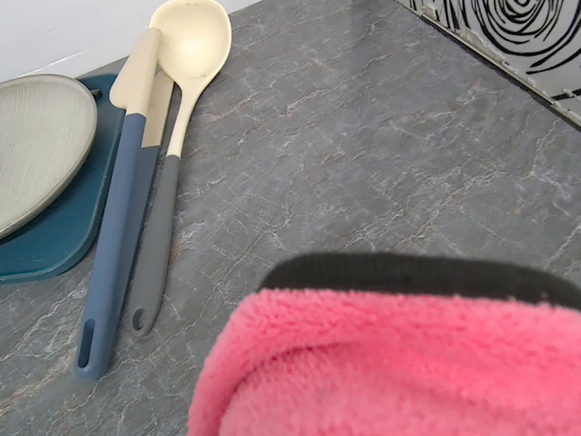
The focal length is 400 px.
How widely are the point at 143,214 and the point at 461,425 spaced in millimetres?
249

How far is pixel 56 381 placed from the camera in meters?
0.219

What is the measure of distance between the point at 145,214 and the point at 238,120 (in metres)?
0.115

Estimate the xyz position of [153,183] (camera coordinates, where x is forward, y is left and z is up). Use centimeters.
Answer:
(29.3, 10.6, 2.4)

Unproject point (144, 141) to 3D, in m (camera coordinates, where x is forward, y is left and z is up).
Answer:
(0.291, 0.111, 0.053)

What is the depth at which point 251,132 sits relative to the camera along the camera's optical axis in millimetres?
331

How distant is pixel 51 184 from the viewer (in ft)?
0.953

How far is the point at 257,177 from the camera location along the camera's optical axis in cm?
29.9

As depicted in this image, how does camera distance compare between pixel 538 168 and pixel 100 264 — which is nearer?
pixel 100 264

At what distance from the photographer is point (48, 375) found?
0.222 metres

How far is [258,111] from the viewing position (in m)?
0.345

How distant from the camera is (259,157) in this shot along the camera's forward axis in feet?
1.022

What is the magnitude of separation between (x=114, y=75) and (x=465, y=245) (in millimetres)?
343

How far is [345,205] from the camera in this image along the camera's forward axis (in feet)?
0.898

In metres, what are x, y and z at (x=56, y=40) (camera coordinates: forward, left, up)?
(0.428, 0.262, 0.183)

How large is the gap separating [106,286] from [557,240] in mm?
267

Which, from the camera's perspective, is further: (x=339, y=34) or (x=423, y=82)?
(x=339, y=34)

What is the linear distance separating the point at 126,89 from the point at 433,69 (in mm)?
256

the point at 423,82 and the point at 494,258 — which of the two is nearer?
the point at 494,258

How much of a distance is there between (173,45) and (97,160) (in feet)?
0.401

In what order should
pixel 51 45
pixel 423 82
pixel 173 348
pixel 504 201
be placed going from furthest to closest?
pixel 51 45 > pixel 423 82 > pixel 504 201 > pixel 173 348

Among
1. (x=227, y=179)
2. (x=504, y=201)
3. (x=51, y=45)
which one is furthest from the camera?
(x=51, y=45)

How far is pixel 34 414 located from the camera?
0.685ft
